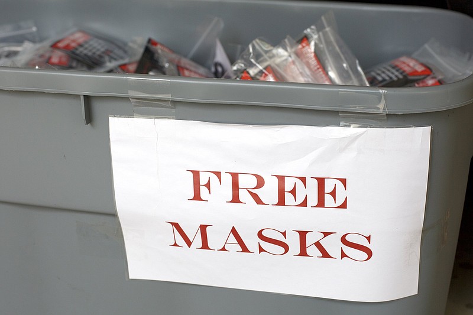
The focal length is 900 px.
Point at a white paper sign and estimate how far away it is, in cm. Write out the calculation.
Pixel: (272, 207)
Endpoints: (116, 192), (421, 218)
Span in the image = sqrt((421 - 116)^2 + (218 - 192)^2) = 306 px
True span: about 27.5 cm
Distance from the camera = focal length * true span / span in the image = 900 * 27.5 / 306 = 80.9 cm
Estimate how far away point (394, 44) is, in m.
1.019
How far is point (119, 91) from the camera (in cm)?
78.3
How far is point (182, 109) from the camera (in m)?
0.787
